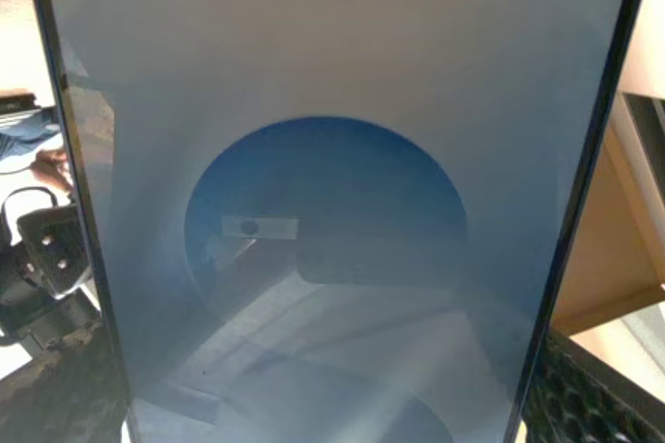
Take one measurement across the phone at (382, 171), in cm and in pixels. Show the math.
True size ≈ 7.2 cm
Opposite edges: (74, 171), (590, 171)
Size in the image = 590 - 74 = 516 px
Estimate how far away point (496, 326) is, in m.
0.080
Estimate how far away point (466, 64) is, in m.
0.062
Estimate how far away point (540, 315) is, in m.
0.079
